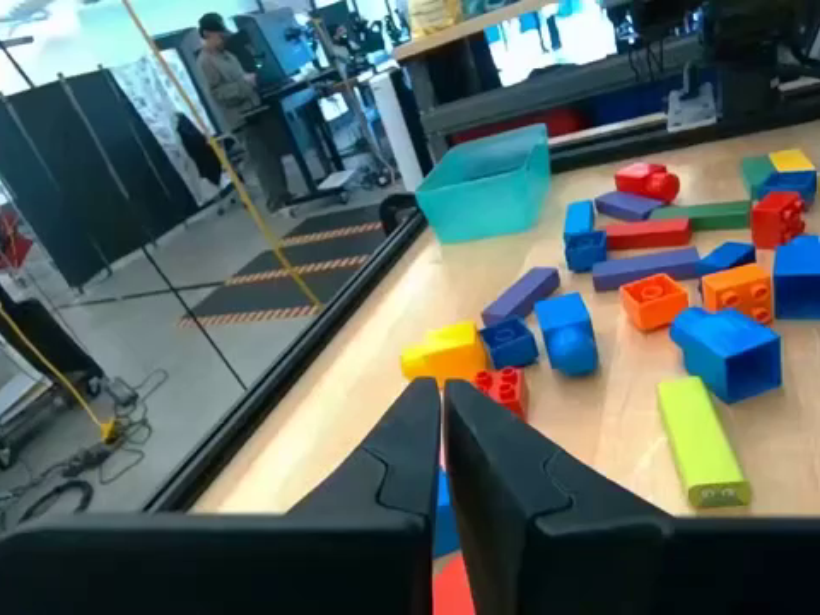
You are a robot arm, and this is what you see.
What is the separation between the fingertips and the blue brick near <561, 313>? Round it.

Distance is 27 cm.

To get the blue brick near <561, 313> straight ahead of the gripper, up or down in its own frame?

In the gripper's own frame, pointing straight at the blue brick near <561, 313> requires the gripper to move down.

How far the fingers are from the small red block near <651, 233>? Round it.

Distance is 41 cm.

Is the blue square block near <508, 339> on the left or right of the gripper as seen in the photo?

My answer: right.

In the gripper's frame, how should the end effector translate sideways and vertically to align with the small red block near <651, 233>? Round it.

The in-plane displacement from the gripper axis to the small red block near <651, 233> amounts to 20 cm to the right and 4 cm down.

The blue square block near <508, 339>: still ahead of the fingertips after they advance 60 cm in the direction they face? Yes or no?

no

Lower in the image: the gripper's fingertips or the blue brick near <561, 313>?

The gripper's fingertips are lower in the image.

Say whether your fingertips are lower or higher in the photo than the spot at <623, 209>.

In the photo, the fingertips appear lower than the spot at <623, 209>.

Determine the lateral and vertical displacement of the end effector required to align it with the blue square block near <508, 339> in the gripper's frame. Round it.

Shift 7 cm to the right and 9 cm down.

